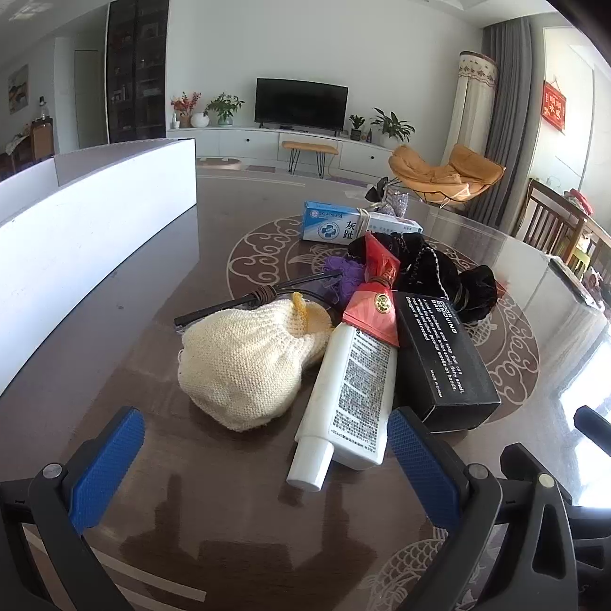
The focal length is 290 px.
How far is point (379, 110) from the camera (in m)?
2.009
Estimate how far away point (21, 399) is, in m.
0.144
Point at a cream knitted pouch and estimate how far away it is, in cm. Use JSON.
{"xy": [243, 367], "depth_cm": 13.2}
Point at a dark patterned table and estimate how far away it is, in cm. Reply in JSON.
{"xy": [129, 301], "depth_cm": 22.2}
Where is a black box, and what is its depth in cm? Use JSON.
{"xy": [440, 356], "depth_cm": 14.9}
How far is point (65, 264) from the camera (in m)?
0.186
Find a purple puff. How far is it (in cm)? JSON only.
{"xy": [342, 278], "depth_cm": 23.0}
